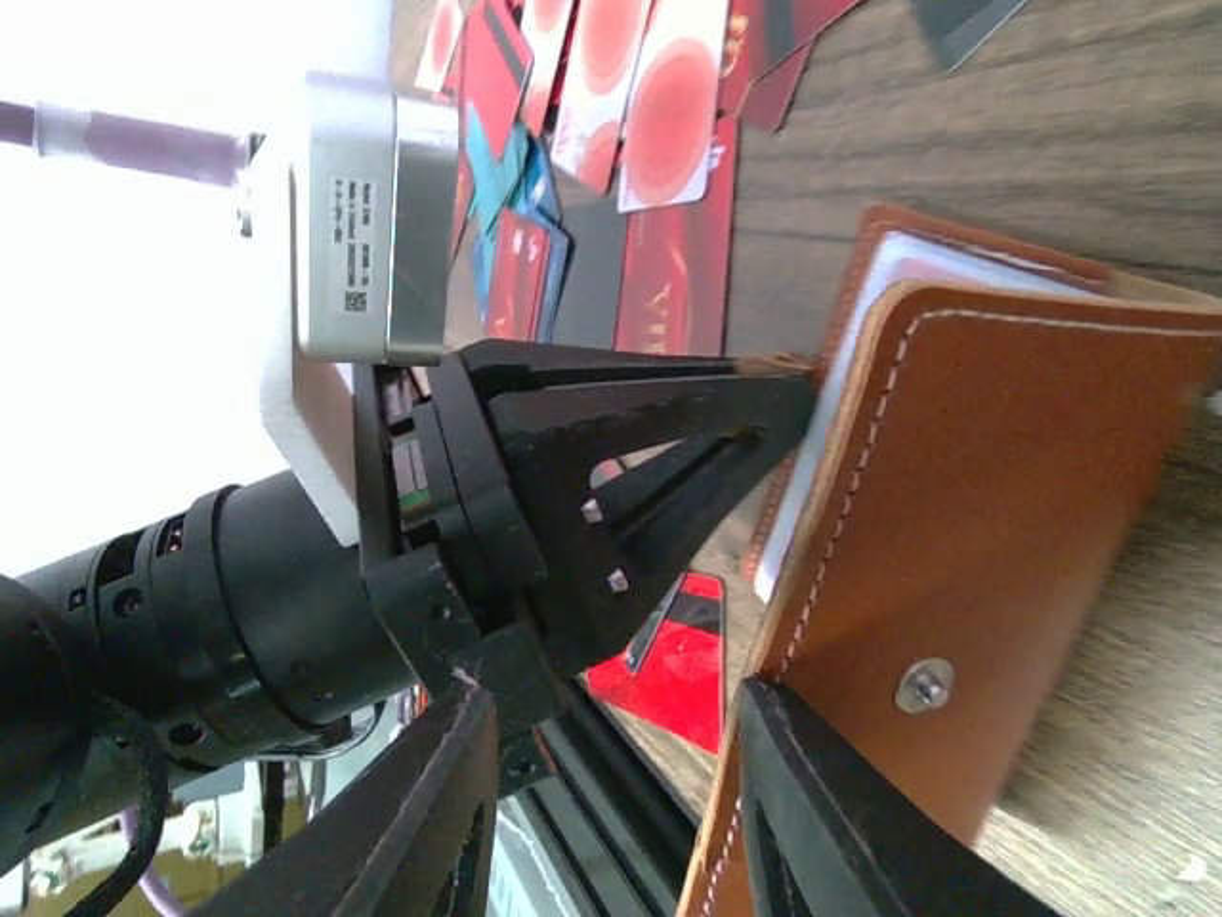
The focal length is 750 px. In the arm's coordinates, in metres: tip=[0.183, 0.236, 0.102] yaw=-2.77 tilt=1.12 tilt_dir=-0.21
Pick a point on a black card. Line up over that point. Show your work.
Black card: pixel (957, 27)
Going straight down, the gripper lands at: (1042, 660)
Error right in the image ≈ -0.010 m
Error up in the image ≈ 0.129 m
Image right, in the arm's axes = (cos(yaw), sin(yaw)) = (cos(-2.77), sin(-2.77)) = (-0.932, -0.363)
Image up, in the arm's axes = (-sin(yaw), cos(yaw)) = (0.363, -0.932)
Move = error right × image right + error up × image up = -0.010 × (-0.932, -0.363) + 0.129 × (0.363, -0.932) = (0.056, -0.117) m
Target = tip + move = (0.183, 0.236) + (0.056, -0.117) = (0.239, 0.119) m
Length of the move = √(0.056² + (-0.117)²) = 0.130 m
Lined up already (within 0.02 m)? 0.130 ≥ 0.02, so no
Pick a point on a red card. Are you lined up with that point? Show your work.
Red card: pixel (676, 256)
Going straight down, the gripper lands at: (1042, 660)
Error right in the image ≈ -0.113 m
Error up in the image ≈ 0.112 m
Image right, in the arm's axes = (cos(yaw), sin(yaw)) = (cos(-2.77), sin(-2.77)) = (-0.932, -0.363)
Image up, in the arm's axes = (-sin(yaw), cos(yaw)) = (0.363, -0.932)
Move = error right × image right + error up × image up = -0.113 × (-0.932, -0.363) + 0.112 × (0.363, -0.932) = (0.146, -0.063) m
Target = tip + move = (0.183, 0.236) + (0.146, -0.063) = (0.329, 0.173) m
Length of the move = √(0.146² + (-0.063)²) = 0.159 m
Lined up (within 0.02 m)? 0.159 ≥ 0.02, so no
